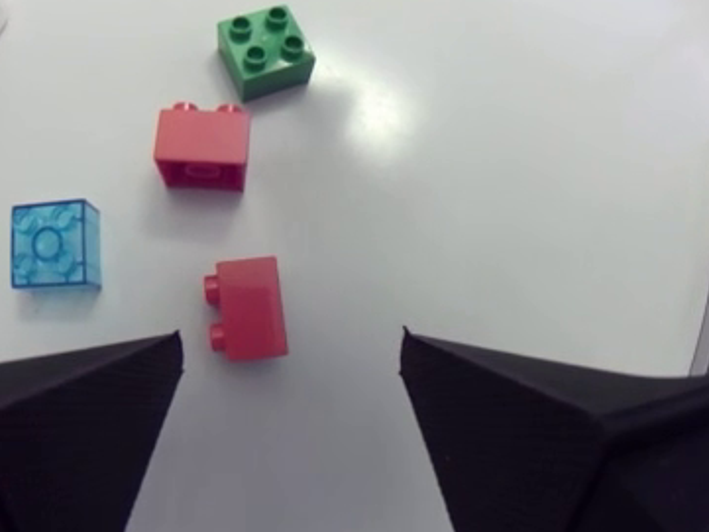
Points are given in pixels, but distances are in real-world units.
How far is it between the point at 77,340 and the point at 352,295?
11.0 centimetres

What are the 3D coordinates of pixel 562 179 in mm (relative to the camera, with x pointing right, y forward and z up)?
(109, 211, 42)

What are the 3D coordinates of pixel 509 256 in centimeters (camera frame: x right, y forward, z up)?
(7.2, 19.6, 0.3)

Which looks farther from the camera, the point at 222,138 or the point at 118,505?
the point at 222,138

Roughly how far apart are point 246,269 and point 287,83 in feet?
0.280

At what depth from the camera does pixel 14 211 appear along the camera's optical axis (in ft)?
0.416

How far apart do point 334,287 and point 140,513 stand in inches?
4.81

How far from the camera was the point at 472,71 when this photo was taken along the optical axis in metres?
0.205

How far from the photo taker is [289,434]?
0.163m

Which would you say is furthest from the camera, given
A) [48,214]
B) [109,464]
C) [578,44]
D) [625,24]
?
[625,24]

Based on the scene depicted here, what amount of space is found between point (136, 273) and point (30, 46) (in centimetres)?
12.6

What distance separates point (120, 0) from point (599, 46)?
28.9cm

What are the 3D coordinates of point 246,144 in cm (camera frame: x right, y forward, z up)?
(-3.5, 13.9, 4.0)

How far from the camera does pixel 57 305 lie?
0.144 metres

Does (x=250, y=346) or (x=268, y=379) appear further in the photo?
(x=268, y=379)

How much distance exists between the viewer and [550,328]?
198 millimetres

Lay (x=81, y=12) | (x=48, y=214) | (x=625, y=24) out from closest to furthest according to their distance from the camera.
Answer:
(x=48, y=214)
(x=81, y=12)
(x=625, y=24)

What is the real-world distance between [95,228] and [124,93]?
6.1 centimetres

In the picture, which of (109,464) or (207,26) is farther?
(207,26)

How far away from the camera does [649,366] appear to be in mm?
216

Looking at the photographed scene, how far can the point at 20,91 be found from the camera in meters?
0.146

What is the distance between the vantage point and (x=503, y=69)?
0.211 metres

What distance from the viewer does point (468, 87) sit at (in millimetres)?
202
